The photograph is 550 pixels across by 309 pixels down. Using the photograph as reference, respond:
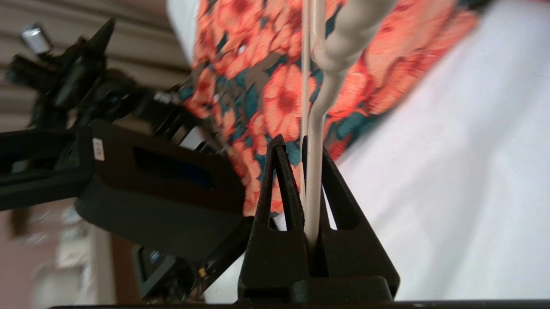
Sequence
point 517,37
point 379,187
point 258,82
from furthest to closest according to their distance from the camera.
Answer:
point 258,82
point 379,187
point 517,37

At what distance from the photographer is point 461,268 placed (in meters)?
0.191

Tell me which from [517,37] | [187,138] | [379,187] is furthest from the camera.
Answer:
[187,138]

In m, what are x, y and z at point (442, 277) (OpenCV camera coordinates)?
(0.122, 0.089, 0.201)

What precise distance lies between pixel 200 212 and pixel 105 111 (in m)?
0.427

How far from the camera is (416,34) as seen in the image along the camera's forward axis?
218 mm

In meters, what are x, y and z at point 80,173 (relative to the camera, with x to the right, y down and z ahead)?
(-0.220, 0.020, 0.308)

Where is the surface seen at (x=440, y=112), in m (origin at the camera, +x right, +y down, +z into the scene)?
(0.123, -0.032, 0.206)

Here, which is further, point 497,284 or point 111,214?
point 111,214

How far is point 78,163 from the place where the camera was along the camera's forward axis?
31.3cm

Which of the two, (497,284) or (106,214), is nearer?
(497,284)

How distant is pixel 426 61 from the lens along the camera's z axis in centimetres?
21.1

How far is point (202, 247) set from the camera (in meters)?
0.450

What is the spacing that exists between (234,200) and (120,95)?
405mm

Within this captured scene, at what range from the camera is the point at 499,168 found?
0.175m

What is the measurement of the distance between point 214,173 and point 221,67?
0.186m

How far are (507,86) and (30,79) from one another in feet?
2.466

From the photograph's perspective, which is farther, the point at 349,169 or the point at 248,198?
the point at 248,198

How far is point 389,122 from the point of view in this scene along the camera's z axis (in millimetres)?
240

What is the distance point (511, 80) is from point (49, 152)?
0.482m

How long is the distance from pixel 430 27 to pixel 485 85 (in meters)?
0.061

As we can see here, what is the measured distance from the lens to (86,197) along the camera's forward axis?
31.8 centimetres

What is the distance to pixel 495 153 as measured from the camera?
0.177 meters
